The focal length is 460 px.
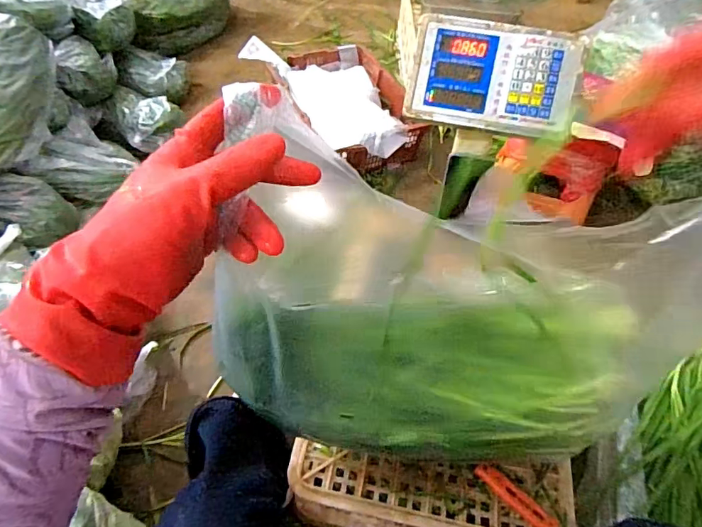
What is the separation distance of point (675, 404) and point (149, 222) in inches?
29.34

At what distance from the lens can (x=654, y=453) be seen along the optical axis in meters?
0.638

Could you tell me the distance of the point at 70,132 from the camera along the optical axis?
3.663 feet

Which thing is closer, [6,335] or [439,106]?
[6,335]

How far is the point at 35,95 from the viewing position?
1041mm

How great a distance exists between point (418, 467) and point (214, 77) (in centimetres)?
144.6

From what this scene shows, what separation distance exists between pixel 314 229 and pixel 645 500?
79.6 centimetres

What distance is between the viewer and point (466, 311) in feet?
1.890

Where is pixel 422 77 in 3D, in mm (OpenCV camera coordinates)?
(103, -271, 670)

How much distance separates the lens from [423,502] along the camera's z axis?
626 mm

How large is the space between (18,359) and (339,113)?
3.596 ft

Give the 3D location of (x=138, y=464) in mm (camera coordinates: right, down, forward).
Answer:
(-369, 346, 791)

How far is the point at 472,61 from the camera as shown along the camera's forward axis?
0.660 metres

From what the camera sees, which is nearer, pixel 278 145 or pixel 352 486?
pixel 278 145

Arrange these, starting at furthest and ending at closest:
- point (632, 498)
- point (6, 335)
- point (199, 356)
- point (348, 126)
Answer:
point (348, 126)
point (199, 356)
point (632, 498)
point (6, 335)

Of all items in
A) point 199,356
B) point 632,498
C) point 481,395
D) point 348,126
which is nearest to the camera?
point 481,395

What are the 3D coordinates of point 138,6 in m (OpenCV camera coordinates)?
(-0.670, -0.807, 1.433)

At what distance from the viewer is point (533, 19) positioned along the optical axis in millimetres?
1921

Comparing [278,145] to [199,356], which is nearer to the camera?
[278,145]

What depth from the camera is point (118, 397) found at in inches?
9.86

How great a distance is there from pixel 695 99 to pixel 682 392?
60.3 centimetres

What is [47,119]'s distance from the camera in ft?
3.491

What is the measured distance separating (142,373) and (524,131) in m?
0.780
